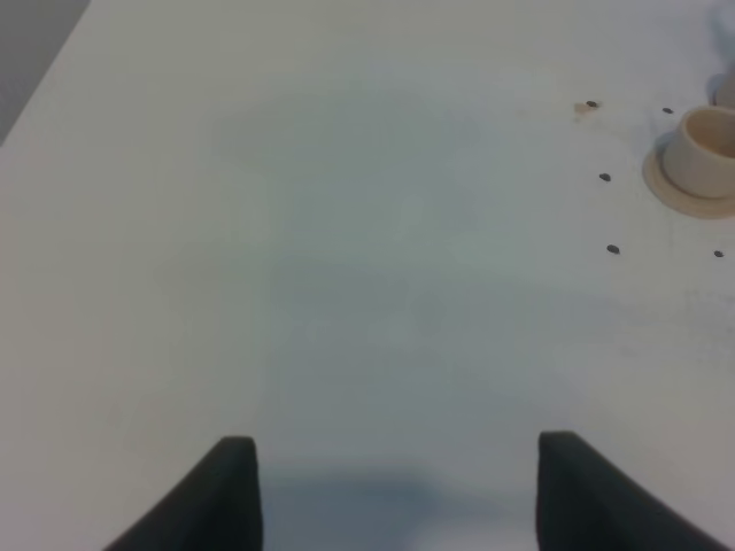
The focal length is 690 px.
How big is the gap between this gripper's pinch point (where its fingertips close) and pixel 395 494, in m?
0.220

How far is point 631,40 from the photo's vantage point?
21.78 inches

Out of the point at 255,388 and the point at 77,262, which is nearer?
the point at 255,388

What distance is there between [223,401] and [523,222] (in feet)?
0.697

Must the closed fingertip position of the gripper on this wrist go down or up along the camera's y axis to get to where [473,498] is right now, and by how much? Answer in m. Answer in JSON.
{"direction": "down", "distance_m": 0.074}

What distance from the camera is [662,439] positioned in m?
0.356

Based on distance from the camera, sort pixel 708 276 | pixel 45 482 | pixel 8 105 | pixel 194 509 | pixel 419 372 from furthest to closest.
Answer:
pixel 8 105 → pixel 708 276 → pixel 419 372 → pixel 45 482 → pixel 194 509

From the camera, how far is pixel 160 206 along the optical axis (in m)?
0.429

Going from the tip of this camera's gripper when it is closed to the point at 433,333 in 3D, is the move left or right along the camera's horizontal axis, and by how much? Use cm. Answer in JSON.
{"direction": "right", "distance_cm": 3.0}

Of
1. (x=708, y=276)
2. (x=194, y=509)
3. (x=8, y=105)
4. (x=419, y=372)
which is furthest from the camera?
(x=8, y=105)

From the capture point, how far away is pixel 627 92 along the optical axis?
51.7 cm

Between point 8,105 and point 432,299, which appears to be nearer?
point 432,299

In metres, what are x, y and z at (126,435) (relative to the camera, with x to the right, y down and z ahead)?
(-0.120, 0.076, 0.341)

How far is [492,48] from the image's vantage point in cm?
54.0

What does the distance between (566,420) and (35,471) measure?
0.259m

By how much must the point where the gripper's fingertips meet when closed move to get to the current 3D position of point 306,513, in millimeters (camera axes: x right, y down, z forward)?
(-35, 78, 200)

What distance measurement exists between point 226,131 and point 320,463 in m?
0.242

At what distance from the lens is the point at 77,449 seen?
33.5cm

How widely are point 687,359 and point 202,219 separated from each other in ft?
0.951

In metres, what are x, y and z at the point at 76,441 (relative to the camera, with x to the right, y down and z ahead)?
(-0.143, 0.078, 0.337)

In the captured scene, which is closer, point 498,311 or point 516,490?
point 516,490

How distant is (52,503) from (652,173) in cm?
39.9

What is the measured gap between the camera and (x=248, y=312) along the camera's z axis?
387 millimetres

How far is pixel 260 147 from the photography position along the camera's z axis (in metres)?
0.464

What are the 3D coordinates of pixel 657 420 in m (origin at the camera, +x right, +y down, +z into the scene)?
(0.146, 0.073, 0.362)

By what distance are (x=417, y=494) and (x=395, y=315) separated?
0.333ft

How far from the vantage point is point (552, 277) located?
413 mm
